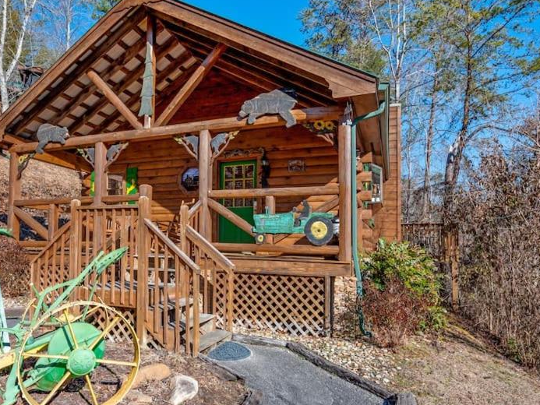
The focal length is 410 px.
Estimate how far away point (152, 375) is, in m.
4.189
